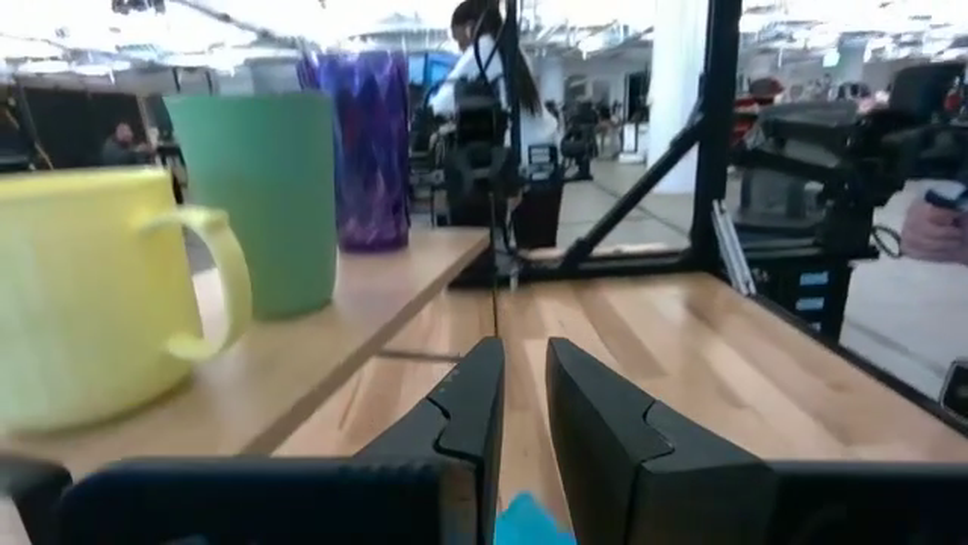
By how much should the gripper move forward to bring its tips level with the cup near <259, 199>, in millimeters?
Still 155 mm.
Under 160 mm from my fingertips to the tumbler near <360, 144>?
no
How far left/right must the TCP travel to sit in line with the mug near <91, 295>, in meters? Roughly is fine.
Best guess: 0.15 m left.
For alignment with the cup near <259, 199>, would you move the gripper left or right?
I'd say left.
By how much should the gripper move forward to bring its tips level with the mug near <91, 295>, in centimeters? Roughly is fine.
6 cm in the pointing direction.
